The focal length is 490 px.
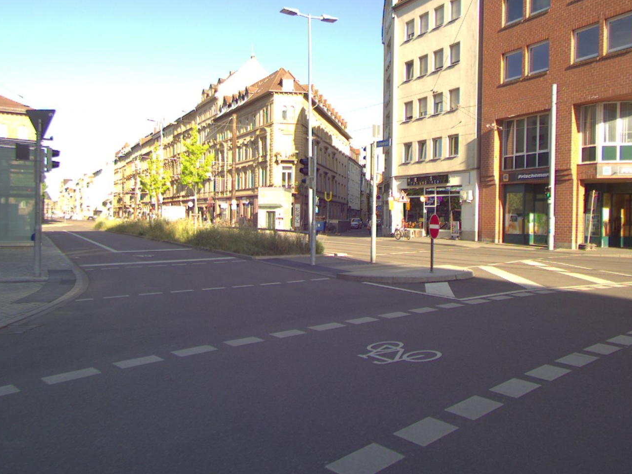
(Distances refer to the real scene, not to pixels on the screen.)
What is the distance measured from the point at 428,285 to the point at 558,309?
3.14 m

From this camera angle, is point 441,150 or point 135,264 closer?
point 135,264

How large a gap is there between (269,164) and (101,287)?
46681 mm

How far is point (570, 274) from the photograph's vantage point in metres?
13.8

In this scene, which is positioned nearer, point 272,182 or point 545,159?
point 545,159

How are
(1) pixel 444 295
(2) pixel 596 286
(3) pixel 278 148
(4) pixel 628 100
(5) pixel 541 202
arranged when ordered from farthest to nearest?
(3) pixel 278 148, (5) pixel 541 202, (4) pixel 628 100, (2) pixel 596 286, (1) pixel 444 295

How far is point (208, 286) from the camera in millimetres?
11404

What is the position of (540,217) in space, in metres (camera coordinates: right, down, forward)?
(13.11, -1.15, 30.12)

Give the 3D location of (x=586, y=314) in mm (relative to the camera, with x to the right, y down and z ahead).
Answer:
(4090, 1129, 7935)

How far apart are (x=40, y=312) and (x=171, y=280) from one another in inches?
171

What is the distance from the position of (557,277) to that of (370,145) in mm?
6565

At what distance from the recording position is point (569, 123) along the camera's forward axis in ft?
87.8

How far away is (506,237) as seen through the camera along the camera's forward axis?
30.9 meters

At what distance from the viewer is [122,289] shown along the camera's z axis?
10919 millimetres

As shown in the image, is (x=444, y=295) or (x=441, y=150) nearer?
(x=444, y=295)

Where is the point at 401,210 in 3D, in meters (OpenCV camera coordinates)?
(6.45, -1.94, 37.98)

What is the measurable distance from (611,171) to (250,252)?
760 inches

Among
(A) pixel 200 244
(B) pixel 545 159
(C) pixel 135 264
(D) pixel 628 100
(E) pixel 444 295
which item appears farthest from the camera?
(B) pixel 545 159

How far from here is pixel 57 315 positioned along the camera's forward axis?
26.1 feet

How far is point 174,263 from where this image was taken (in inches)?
645

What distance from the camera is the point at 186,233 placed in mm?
22932

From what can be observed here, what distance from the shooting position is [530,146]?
29.6m

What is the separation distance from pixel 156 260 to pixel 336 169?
6160 centimetres
